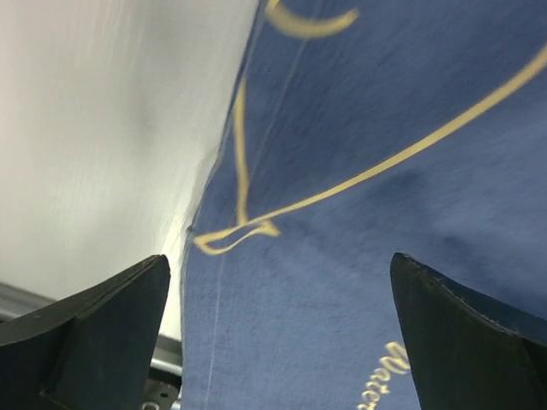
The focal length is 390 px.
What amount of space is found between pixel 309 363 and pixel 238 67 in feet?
0.677

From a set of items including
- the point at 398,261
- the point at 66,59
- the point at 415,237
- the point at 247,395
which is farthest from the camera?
the point at 247,395

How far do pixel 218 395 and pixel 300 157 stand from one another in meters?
0.215

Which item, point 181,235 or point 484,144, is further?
point 181,235

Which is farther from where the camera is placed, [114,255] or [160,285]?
[114,255]

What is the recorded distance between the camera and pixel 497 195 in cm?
19.0

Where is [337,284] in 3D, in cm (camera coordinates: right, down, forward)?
(3.8, 4.7, 22.7)

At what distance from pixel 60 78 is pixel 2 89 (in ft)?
0.094

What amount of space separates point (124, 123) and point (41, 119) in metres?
0.039

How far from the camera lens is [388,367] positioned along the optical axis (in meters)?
0.269

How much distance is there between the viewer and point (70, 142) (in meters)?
0.186

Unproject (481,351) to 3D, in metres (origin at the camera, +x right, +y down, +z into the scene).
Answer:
(0.045, 0.032, 0.081)

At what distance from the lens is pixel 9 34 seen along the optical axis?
0.160 m

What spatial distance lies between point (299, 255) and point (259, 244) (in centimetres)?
2.3

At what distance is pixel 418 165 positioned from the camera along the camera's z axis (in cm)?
18.4

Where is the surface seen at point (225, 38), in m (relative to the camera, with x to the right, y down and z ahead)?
(-0.020, -0.067, 0.157)

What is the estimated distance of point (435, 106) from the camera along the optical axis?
0.168 metres

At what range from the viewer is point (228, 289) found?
23.3 cm

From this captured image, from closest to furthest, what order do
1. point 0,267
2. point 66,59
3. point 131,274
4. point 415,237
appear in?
point 131,274
point 66,59
point 415,237
point 0,267

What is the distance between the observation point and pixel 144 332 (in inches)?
4.85

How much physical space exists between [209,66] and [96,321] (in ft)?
0.371

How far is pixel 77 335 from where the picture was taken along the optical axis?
84 millimetres

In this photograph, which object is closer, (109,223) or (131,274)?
(131,274)
